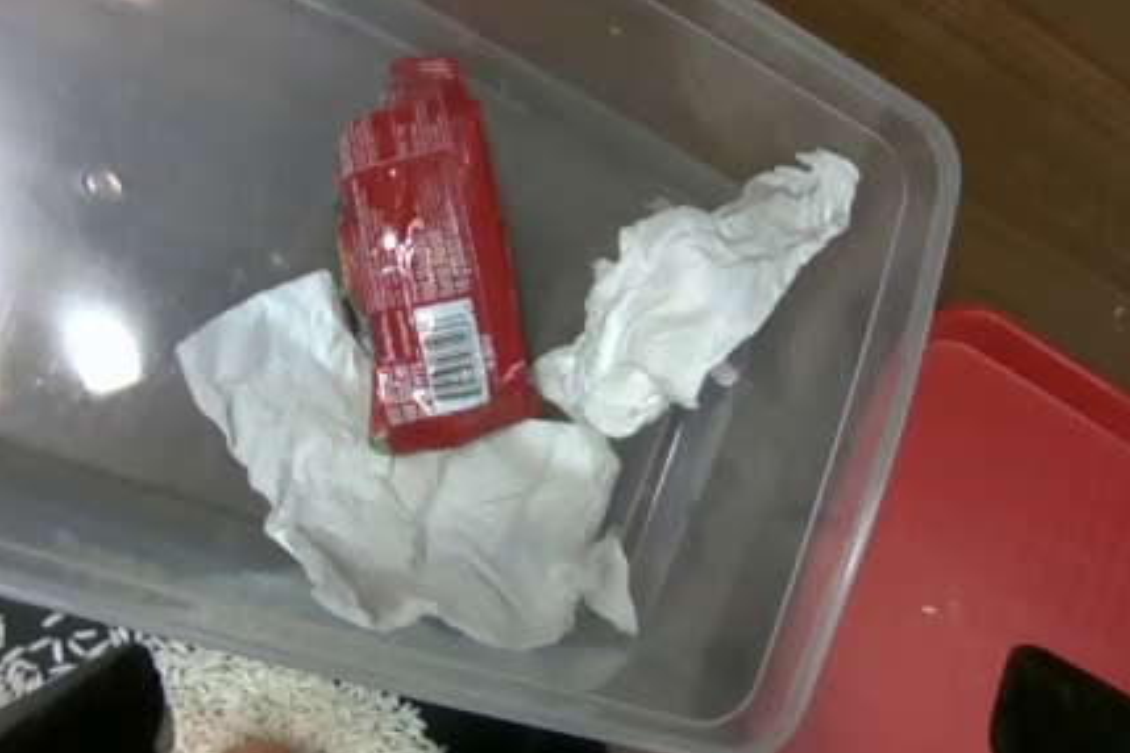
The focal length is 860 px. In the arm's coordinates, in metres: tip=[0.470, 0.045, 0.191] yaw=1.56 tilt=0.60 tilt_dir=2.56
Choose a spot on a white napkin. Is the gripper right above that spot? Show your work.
White napkin: at (446, 533)
Where the gripper would land: (389, 522)
Offset right in the image ~ 0.018 m
Offset up in the image ~ -0.005 m
Image right, in the arm's axes = (cos(yaw), sin(yaw)) = (cos(1.56), sin(1.56)) = (0.011, 1.000)
Image up, in the arm's axes = (-sin(yaw), cos(yaw)) = (-1.000, 0.011)
Move = offset right * image right + offset up * image up = 0.018 * (0.011, 1.000) + (-0.005) * (-1.000, 0.011) = (0.005, 0.018) m
New position = tip + move = (0.470, 0.045) + (0.005, 0.018) = (0.475, 0.063) m
Distance to move = sqrt(0.005**2 + 0.018**2) = 0.019 m
Lined up (within 0.02 m)? 0.019 < 0.02, so yes
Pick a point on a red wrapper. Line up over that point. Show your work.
Red wrapper: at (422, 248)
Where the gripper would land: (389, 522)
Offset right in the image ~ 0.007 m
Offset up in the image ~ 0.079 m
Image right, in the arm's axes = (cos(yaw), sin(yaw)) = (cos(1.56), sin(1.56)) = (0.011, 1.000)
Image up, in the arm's axes = (-sin(yaw), cos(yaw)) = (-1.000, 0.011)
Move = offset right * image right + offset up * image up = 0.007 * (0.011, 1.000) + 0.079 * (-1.000, 0.011) = (-0.079, 0.008) m
New position = tip + move = (0.470, 0.045) + (-0.079, 0.008) = (0.391, 0.053) m
Distance to move = sqrt((-0.079)**2 + 0.008**2) = 0.079 m
Lined up before the move (within 0.02 m)? 0.079 >= 0.02, so no
